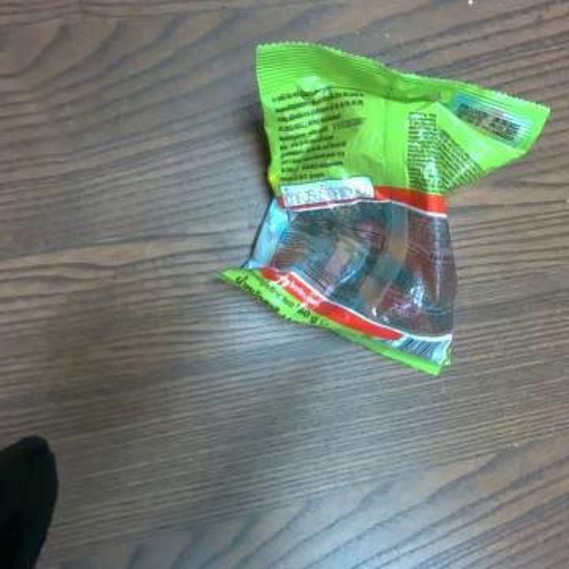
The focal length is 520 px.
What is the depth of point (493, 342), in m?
0.314
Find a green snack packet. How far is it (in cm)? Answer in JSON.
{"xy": [384, 135], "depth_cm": 24.7}
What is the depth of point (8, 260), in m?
0.267
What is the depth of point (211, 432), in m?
0.283
